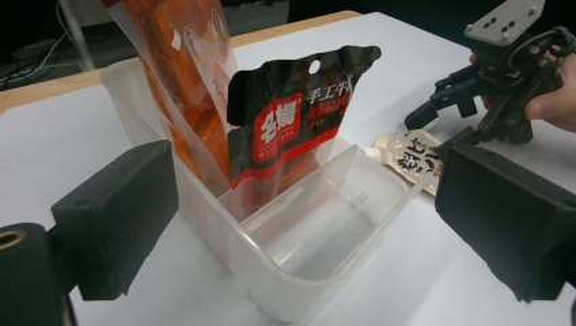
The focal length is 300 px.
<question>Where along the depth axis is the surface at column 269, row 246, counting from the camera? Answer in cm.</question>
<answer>23.9</answer>
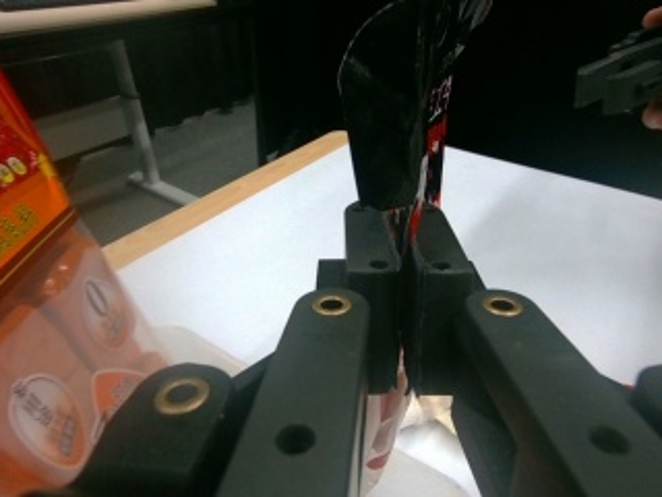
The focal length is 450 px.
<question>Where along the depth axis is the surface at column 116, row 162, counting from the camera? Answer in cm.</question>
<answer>217.0</answer>
